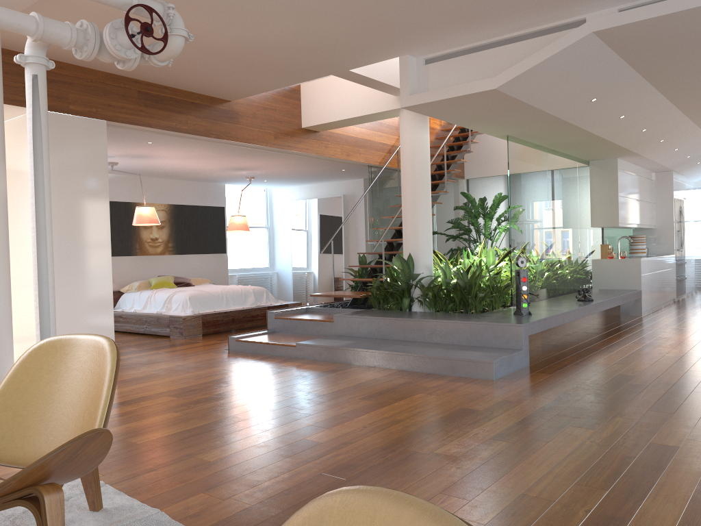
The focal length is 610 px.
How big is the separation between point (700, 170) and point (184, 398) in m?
10.7

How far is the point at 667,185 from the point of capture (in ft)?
34.8

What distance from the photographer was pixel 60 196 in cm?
509

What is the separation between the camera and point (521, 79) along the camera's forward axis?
4709mm

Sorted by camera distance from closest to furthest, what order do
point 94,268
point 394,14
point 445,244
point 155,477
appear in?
point 155,477 < point 394,14 < point 94,268 < point 445,244

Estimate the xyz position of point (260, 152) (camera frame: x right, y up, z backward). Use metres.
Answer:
(-1.16, 1.42, -7.80)

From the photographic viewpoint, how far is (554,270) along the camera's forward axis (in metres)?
7.76

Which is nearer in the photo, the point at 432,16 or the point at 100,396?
the point at 100,396

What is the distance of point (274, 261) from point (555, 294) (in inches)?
245

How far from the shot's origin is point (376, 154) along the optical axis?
871 centimetres

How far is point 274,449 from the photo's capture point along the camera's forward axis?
3211 mm

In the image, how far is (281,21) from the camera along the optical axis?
438 cm

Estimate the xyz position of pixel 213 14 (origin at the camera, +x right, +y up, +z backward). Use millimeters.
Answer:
(-952, 1721, -4211)

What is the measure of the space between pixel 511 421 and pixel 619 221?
243 inches

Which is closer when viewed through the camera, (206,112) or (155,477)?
(155,477)

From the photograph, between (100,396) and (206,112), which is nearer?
(100,396)

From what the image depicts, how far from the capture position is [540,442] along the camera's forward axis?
3.20 meters

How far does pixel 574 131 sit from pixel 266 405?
15.1 feet

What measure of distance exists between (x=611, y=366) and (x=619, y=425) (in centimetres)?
182

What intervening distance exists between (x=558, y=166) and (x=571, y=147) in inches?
13.0

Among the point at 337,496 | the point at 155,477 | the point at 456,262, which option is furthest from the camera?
the point at 456,262

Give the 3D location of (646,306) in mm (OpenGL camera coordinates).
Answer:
(4303, -632, -8822)

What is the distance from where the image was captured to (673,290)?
1041 centimetres
